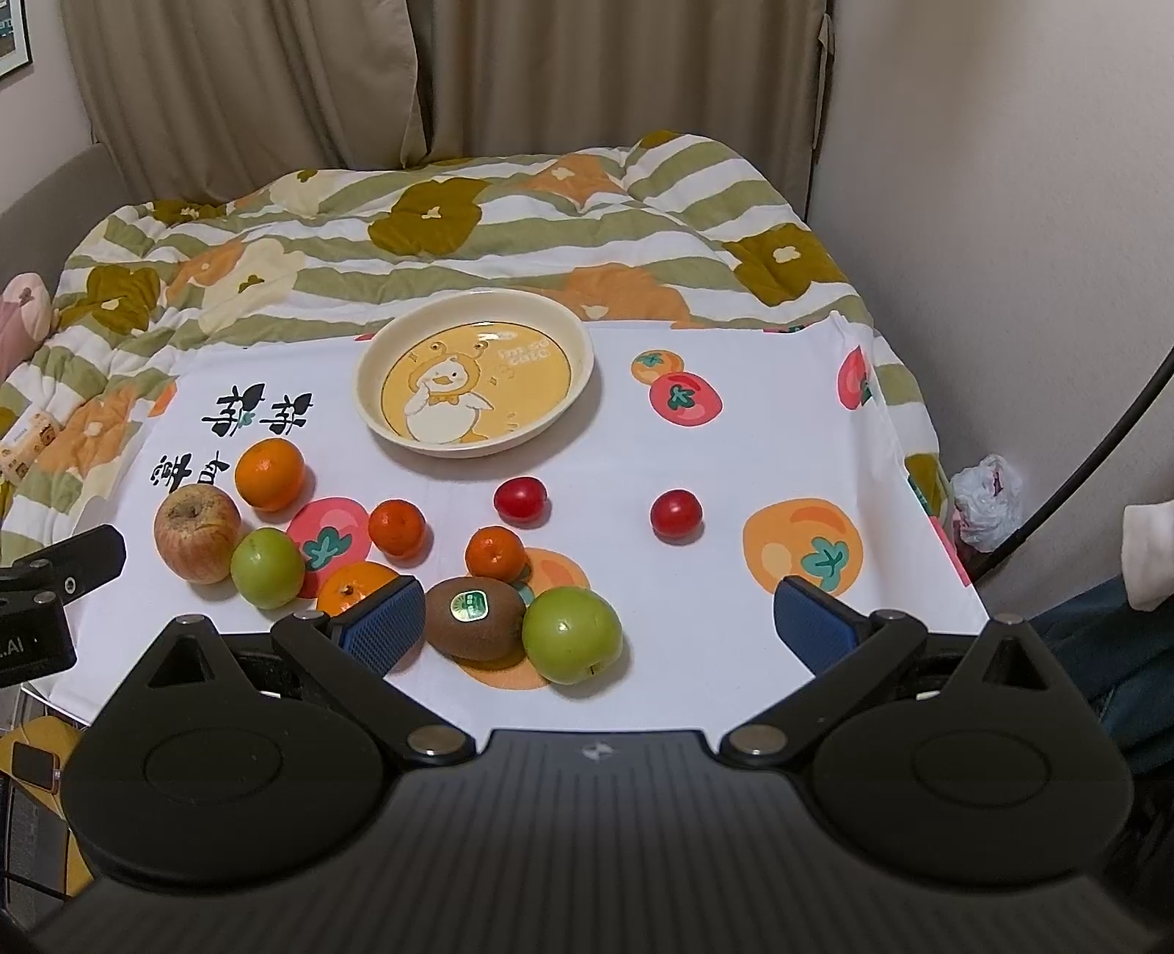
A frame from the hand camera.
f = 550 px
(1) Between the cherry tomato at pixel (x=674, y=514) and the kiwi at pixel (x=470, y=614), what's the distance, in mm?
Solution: 143 millimetres
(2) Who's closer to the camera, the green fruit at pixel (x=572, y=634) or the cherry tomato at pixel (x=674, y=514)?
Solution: The green fruit
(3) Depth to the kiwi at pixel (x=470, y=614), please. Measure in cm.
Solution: 28.5 centimetres
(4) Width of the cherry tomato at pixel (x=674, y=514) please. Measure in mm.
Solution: 34 millimetres
